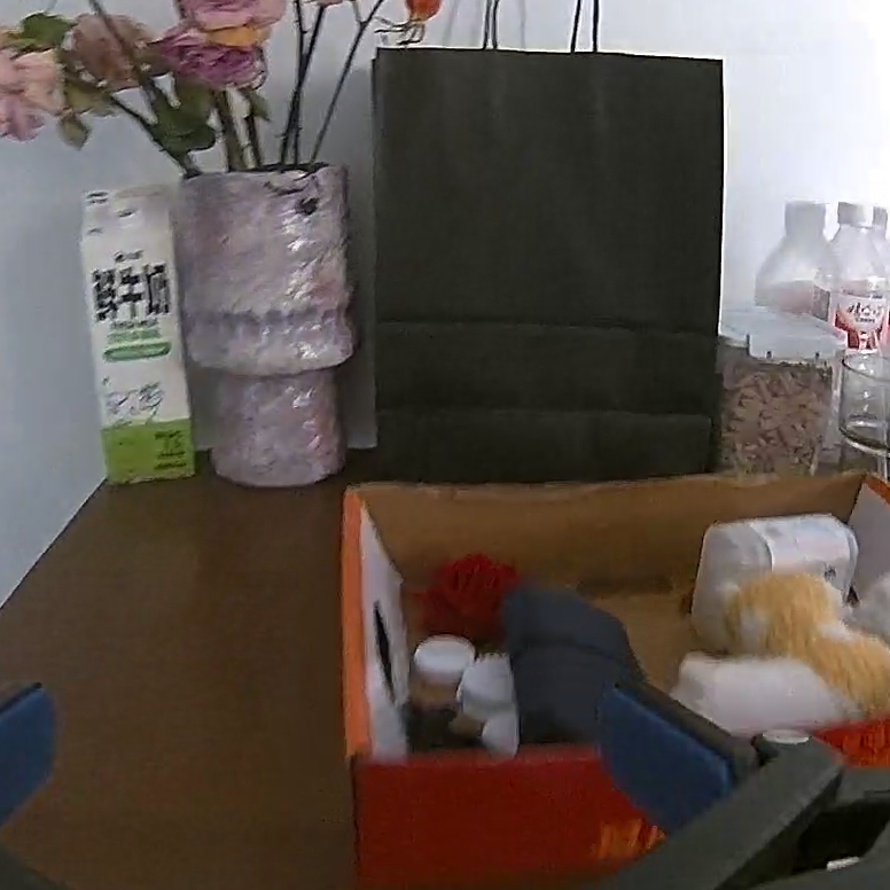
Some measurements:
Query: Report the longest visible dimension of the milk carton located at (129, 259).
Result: That's around 23.1 cm.
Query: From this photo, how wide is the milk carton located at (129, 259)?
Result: Roughly 6.9 cm.
